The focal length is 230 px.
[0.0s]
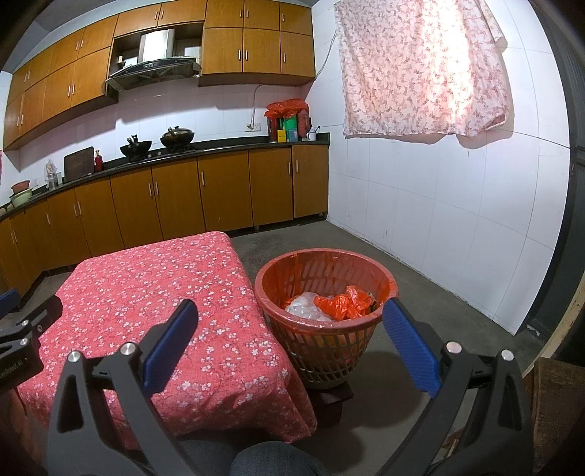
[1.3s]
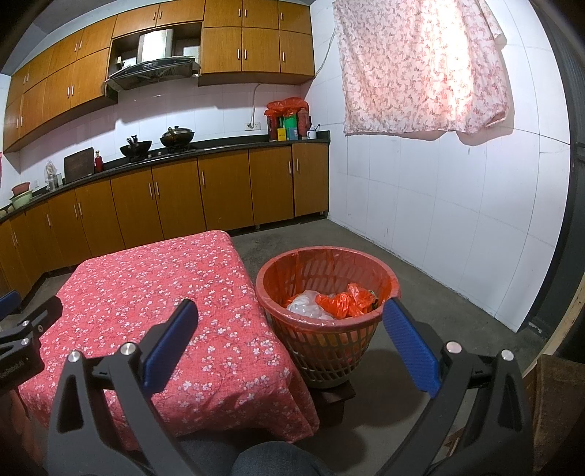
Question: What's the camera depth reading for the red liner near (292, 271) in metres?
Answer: 0.54 meters or so.

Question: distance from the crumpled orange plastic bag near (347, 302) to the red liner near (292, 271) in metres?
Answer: About 0.16 meters apart.

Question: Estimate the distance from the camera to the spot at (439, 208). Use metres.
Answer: Estimated at 1.06 meters.

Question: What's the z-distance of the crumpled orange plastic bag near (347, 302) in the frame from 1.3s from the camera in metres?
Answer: Roughly 0.44 meters from the viewpoint.

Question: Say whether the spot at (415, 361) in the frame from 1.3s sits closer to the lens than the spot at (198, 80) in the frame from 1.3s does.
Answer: yes

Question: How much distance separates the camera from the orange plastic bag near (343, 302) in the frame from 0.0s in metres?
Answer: Approximately 0.45 meters.

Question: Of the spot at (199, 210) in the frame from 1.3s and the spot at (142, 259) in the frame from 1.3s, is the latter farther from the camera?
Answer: no

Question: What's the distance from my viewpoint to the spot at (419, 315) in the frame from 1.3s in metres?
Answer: Around 0.93 meters.

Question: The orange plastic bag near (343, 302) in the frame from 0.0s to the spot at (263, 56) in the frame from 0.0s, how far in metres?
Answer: Approximately 2.16 meters.

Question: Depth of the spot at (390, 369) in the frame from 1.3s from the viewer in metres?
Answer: Approximately 0.69 meters.

